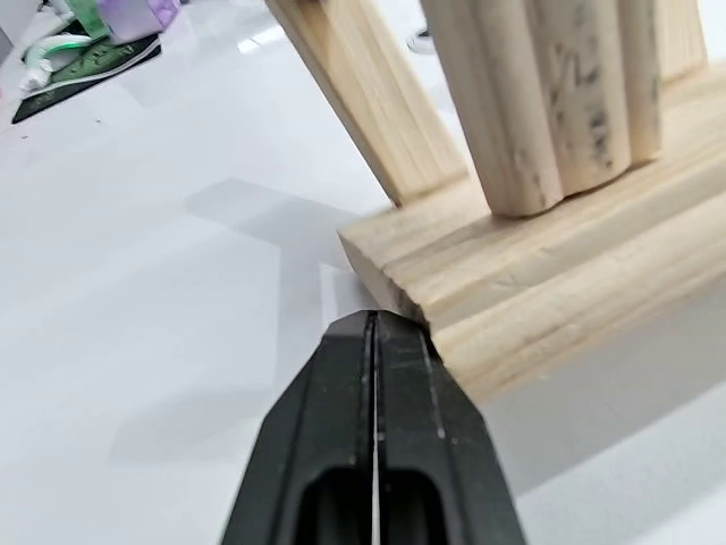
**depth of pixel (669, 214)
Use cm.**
8.1

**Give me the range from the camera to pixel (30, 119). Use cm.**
47.8

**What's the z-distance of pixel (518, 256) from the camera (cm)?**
7.9

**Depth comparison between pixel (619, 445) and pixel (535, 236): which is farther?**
pixel (619, 445)

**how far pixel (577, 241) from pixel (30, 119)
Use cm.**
70.5

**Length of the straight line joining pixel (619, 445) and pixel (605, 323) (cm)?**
7.1

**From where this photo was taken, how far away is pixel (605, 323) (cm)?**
7.6

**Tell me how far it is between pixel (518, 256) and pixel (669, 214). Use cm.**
3.8

